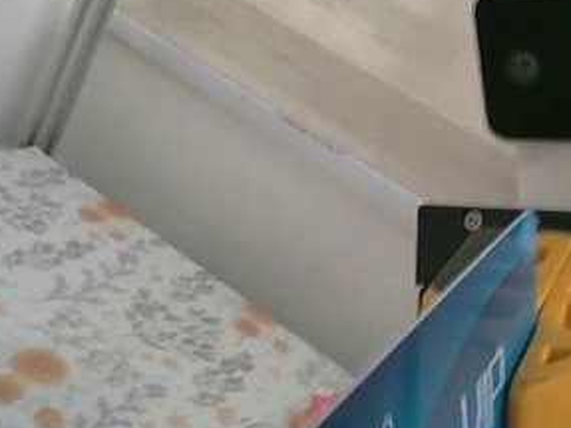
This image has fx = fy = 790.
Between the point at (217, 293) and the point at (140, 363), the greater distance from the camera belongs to the point at (217, 293).
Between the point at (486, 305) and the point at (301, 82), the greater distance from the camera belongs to the point at (301, 82).
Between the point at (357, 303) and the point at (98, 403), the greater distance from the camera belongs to the point at (357, 303).
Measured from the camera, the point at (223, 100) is 897 mm away.
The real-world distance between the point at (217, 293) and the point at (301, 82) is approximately 249 mm.
